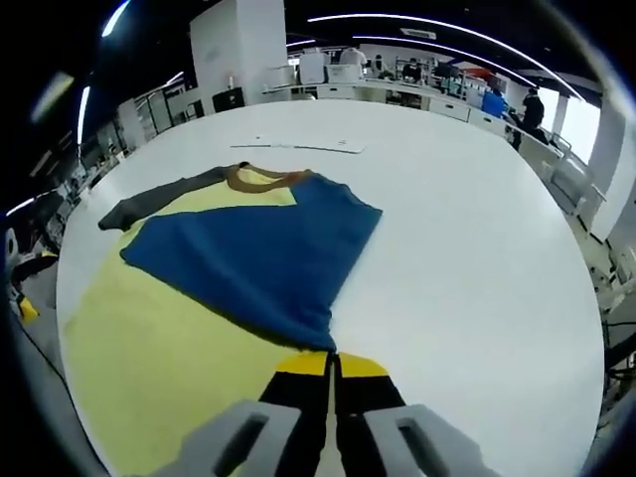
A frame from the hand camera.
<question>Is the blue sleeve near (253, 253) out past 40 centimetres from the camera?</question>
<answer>No.</answer>
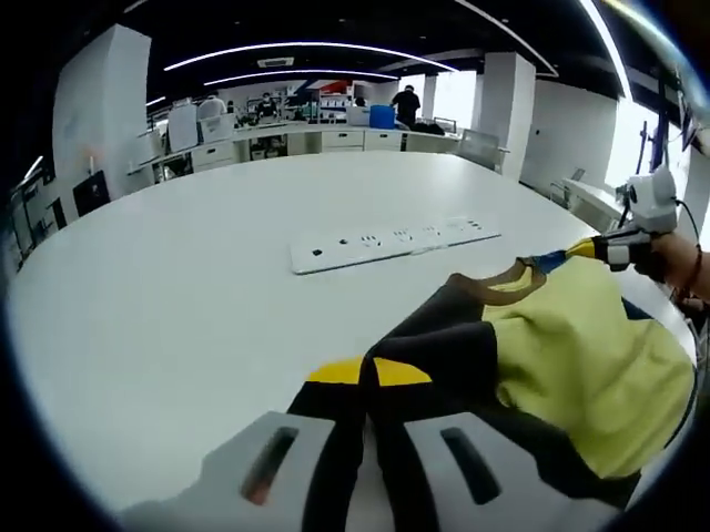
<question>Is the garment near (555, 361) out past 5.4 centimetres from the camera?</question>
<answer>Yes.</answer>
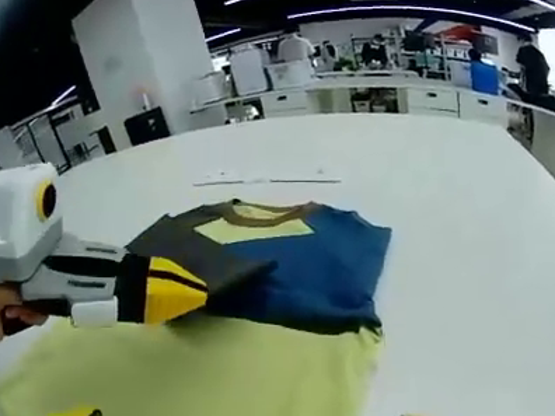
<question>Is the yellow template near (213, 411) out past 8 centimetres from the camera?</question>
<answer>Yes.</answer>
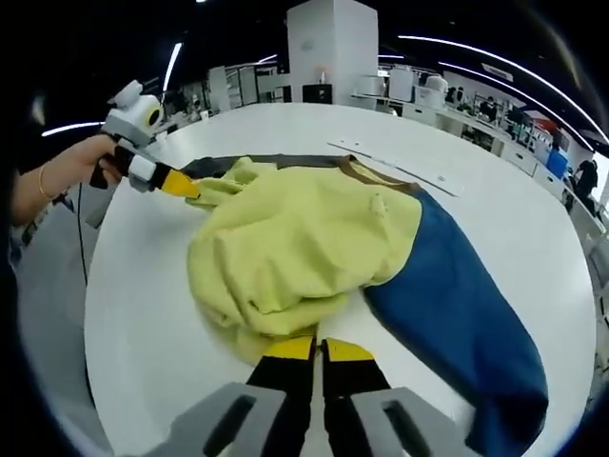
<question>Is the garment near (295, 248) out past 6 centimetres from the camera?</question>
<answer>Yes.</answer>
